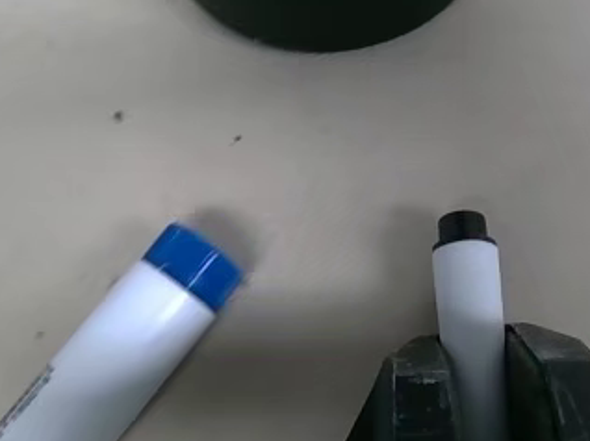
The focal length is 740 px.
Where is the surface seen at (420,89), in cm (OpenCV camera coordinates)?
(2.2, -2.3, 12.7)

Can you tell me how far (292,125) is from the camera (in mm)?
128

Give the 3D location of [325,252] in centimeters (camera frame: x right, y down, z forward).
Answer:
(0.5, 0.5, 11.7)

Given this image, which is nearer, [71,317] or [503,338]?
[503,338]

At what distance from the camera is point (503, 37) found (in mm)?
129

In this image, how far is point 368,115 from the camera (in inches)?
4.97

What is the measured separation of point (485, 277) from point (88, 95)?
0.08 metres

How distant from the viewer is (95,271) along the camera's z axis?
0.404 feet

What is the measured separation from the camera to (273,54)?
0.14 metres

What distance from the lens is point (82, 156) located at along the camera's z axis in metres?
0.13

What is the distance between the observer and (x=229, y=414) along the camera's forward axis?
0.11 m

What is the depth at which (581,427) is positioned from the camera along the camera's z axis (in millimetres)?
67

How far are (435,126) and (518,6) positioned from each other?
30mm

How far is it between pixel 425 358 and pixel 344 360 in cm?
2.8

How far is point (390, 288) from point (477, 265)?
22mm

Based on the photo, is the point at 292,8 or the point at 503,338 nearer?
the point at 503,338

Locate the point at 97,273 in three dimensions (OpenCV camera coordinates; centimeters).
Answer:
(-3.1, 0.9, 12.3)

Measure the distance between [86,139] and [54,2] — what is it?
0.03 meters

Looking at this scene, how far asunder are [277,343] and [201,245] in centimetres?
1.9

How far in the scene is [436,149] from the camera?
0.399ft
